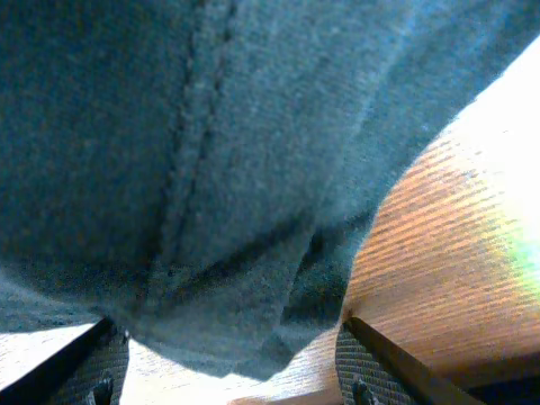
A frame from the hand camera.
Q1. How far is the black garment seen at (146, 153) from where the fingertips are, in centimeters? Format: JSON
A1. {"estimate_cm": 5.4}

